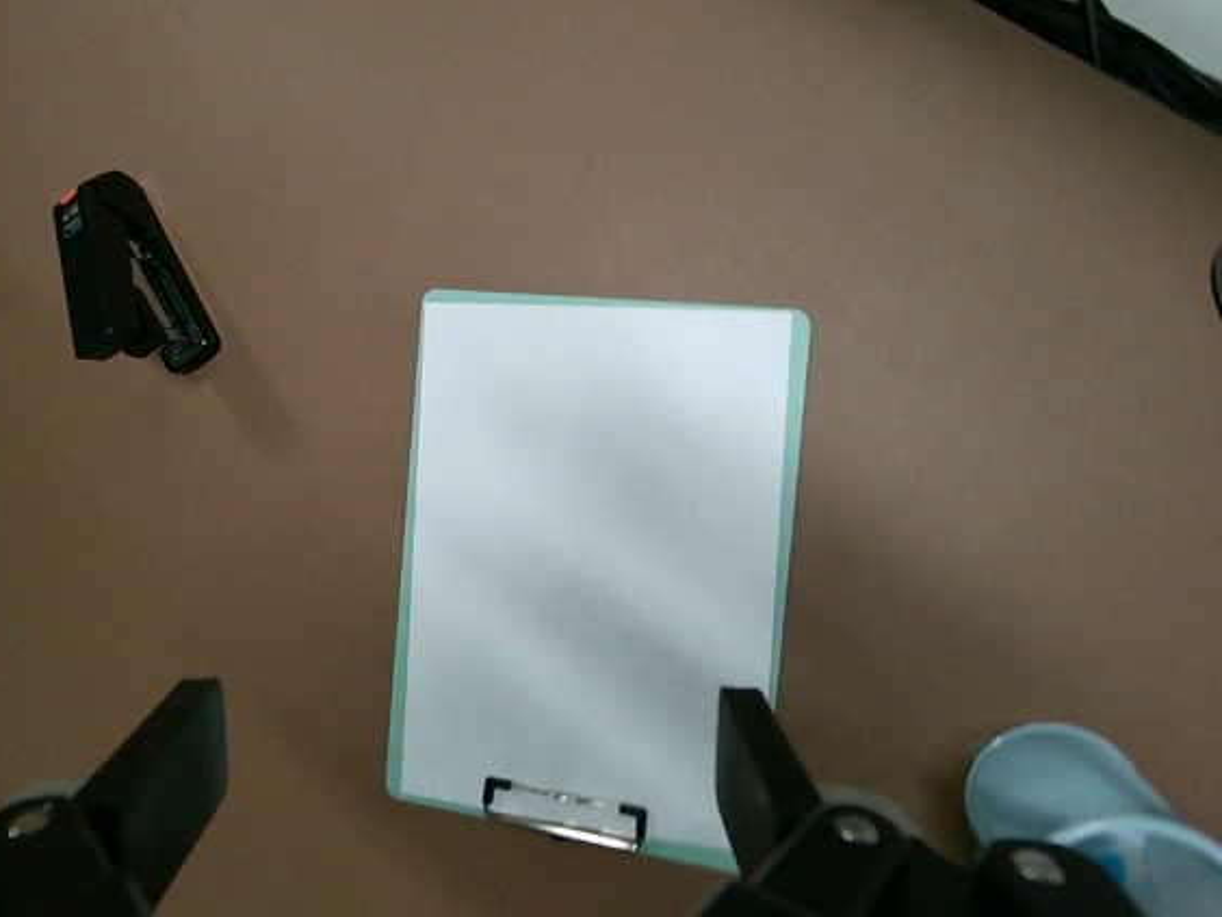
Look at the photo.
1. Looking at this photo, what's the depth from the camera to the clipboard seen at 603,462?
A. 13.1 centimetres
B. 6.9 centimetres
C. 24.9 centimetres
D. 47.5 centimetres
D
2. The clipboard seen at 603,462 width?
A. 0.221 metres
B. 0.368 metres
A
